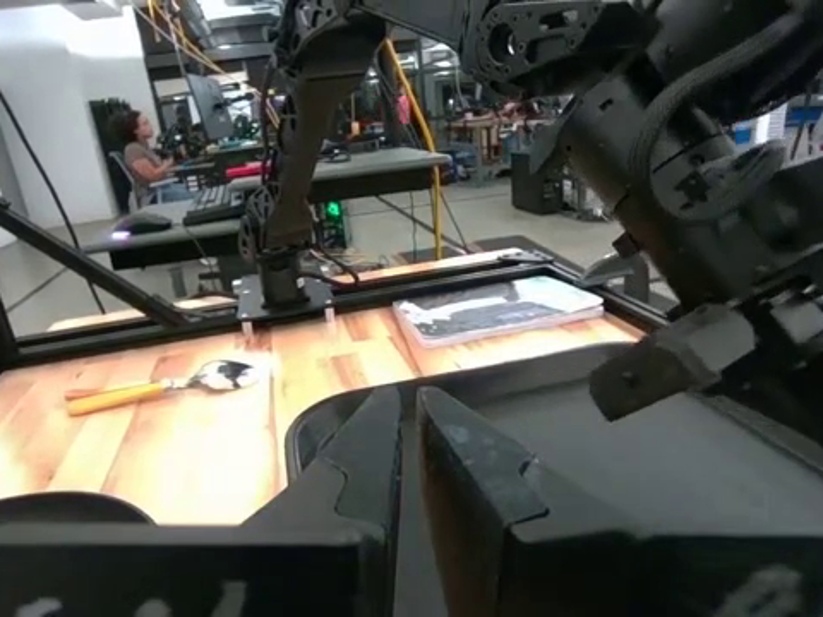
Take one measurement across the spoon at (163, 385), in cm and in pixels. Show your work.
Real size ≈ 19.8 cm
Edges: (67, 401), (255, 370)
Size in pixels = √((255 − 67)² + (401 − 370)²) = 191 px
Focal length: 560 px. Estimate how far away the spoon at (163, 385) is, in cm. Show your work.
Depth = focal length × real size / size in pixels = 560 × 19.8 / 191 = 58.1 cm
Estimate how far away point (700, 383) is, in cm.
19.0
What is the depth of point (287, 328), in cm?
71.6
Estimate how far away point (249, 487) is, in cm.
41.5
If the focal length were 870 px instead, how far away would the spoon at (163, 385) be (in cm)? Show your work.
Depth = focal length × real size / size in pixels = 870 × 19.8 / 191 = 90.2 cm
